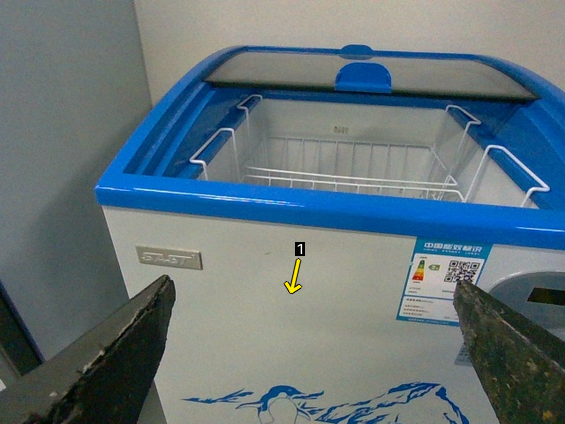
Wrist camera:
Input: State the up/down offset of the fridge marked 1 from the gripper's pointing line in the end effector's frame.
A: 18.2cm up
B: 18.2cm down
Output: B: 18.2cm down
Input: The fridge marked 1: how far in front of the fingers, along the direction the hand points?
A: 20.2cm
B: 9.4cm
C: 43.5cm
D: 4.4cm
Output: A: 20.2cm
